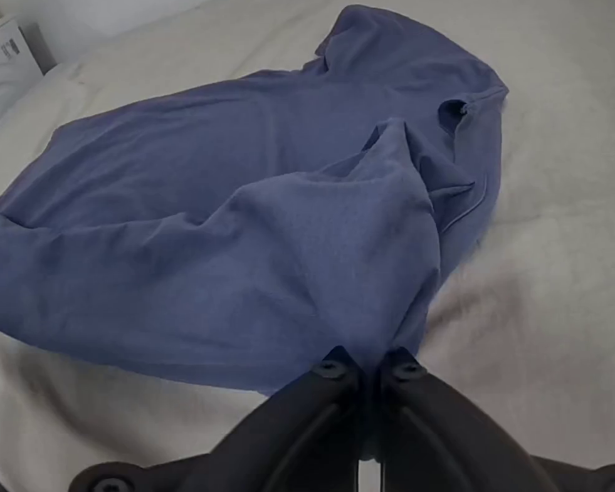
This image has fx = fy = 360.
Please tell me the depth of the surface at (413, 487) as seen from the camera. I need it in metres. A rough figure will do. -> 0.07
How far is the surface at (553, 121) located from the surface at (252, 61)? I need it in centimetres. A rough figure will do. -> 38
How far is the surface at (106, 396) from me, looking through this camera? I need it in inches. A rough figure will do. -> 9
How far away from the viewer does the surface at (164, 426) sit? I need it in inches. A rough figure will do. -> 8
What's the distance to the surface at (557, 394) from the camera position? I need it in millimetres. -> 132
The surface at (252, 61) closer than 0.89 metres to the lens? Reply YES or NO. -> YES.
